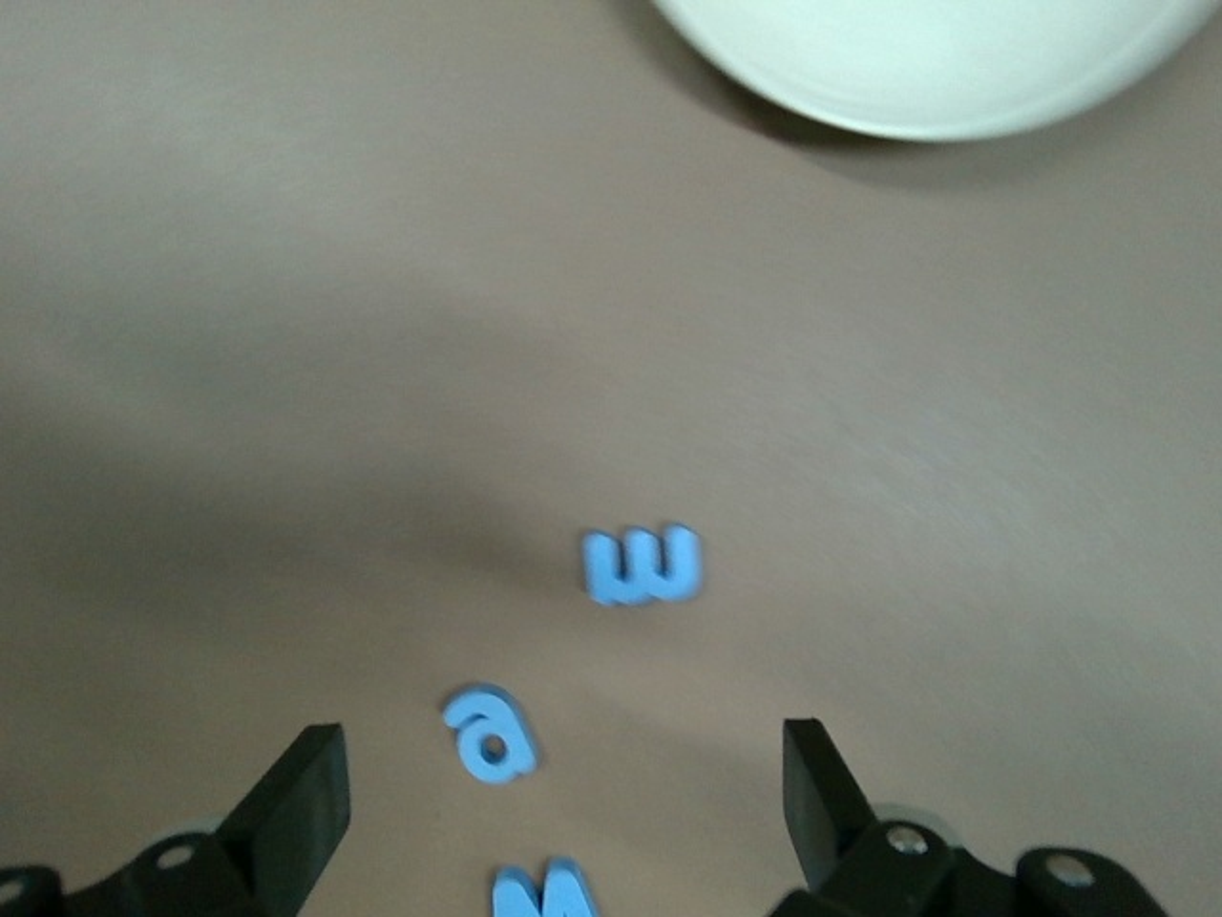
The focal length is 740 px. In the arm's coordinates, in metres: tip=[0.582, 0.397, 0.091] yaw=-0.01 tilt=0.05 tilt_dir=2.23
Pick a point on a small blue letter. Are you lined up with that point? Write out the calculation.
Small blue letter: at (499, 753)
Where the gripper would land: (589, 609)
Gap right in the picture ≈ -0.033 m
Gap up in the picture ≈ -0.051 m
Picture right, in the arm's axes = (cos(yaw), sin(yaw)) = (cos(-0.01), sin(-0.01)) = (1.000, -0.010)
Picture up, in the arm's axes = (-sin(yaw), cos(yaw)) = (0.010, 1.000)
Move = gap right × picture right + gap up × picture up = -0.033 × (1.000, -0.010) + (-0.051) × (0.010, 1.000) = (-0.034, -0.051) m
Goal = tip + move = (0.582, 0.397) + (-0.034, -0.051) = (0.548, 0.346) m
Distance to move = √((-0.034)² + (-0.051)²) = 0.061 m
Lined up (within 0.02 m)? 0.061 ≥ 0.02, so no
